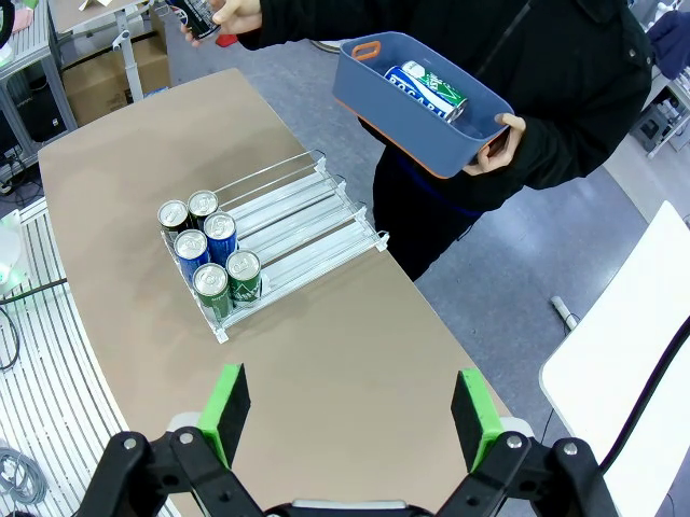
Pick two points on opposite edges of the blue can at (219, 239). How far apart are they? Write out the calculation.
Actual size ≈ 4.4 cm
Edge pixels: (208, 240), (236, 238)
Size in the image = √((236 - 208)² + (240 - 238)²) = 28 px
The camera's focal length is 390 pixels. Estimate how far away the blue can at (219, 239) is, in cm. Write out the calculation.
Distance = focal length · actual size / size in the image = 390 · 4.4 / 28 = 61.3 cm
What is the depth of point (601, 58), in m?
0.510
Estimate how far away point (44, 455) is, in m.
0.576
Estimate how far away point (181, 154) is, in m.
0.799
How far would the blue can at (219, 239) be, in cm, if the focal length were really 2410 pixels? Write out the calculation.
Distance = focal length · actual size / size in the image = 2410 · 4.4 / 28 = 378.7 cm
